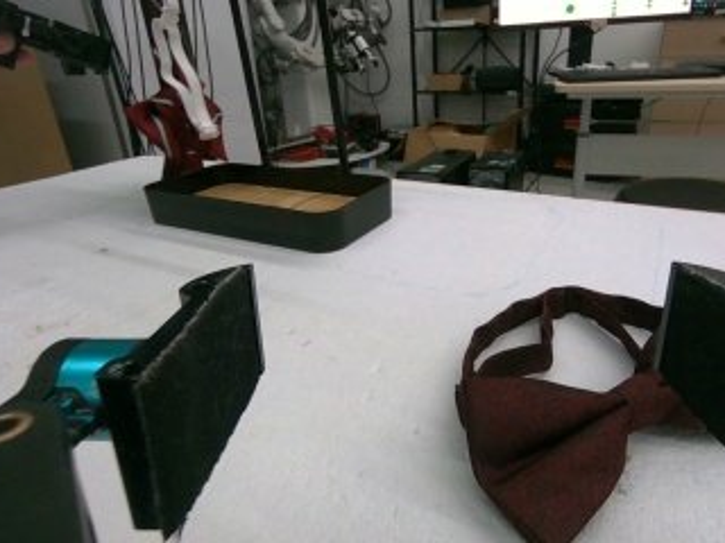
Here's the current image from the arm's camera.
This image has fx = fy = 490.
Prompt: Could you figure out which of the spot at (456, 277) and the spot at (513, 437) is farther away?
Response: The spot at (456, 277) is further.

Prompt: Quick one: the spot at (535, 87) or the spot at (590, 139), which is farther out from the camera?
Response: That's the spot at (535, 87).

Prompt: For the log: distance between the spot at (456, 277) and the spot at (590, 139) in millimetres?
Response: roughly 1645 millimeters

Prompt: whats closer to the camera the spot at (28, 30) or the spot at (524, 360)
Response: The spot at (524, 360) is closer to the camera.

